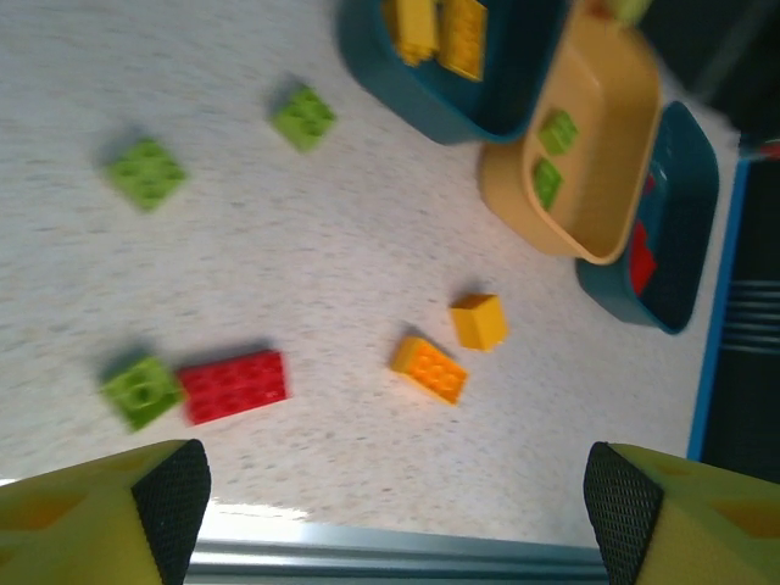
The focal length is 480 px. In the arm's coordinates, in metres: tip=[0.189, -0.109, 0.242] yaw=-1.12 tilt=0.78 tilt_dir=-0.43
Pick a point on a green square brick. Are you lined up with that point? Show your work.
Green square brick: pixel (305, 121)
Where the gripper would land if it went straight down: (161, 346)
Offset right in the image ≈ 0.084 m
Offset up in the image ≈ 0.145 m
Image right, in the arm's axes = (cos(yaw), sin(yaw)) = (cos(-1.12), sin(-1.12)) = (0.436, -0.900)
Image up, in the arm's axes = (-sin(yaw), cos(yaw)) = (0.900, 0.436)
Move = offset right × image right + offset up × image up = 0.084 × (0.436, -0.900) + 0.145 × (0.900, 0.436) = (0.167, -0.012) m
Target = tip + move = (0.189, -0.109) + (0.167, -0.012) = (0.356, -0.121) m
Length of the move = √(0.167² + (-0.012)²) = 0.167 m
Lined up (within 0.02 m)? 0.167 ≥ 0.02, so no
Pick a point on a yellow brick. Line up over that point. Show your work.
Yellow brick: pixel (478, 313)
Where the gripper would land if it went straight down: (161, 346)
Offset right in the image ≈ 0.234 m
Offset up in the image ≈ 0.015 m
Image right, in the arm's axes = (cos(yaw), sin(yaw)) = (cos(-1.12), sin(-1.12)) = (0.436, -0.900)
Image up, in the arm's axes = (-sin(yaw), cos(yaw)) = (0.900, 0.436)
Move = offset right × image right + offset up × image up = 0.234 × (0.436, -0.900) + 0.015 × (0.900, 0.436) = (0.116, -0.204) m
Target = tip + move = (0.189, -0.109) + (0.116, -0.204) = (0.305, -0.313) m
Length of the move = √(0.116² + (-0.204)²) = 0.235 m
Lined up already (within 0.02 m)? 0.235 ≥ 0.02, so no
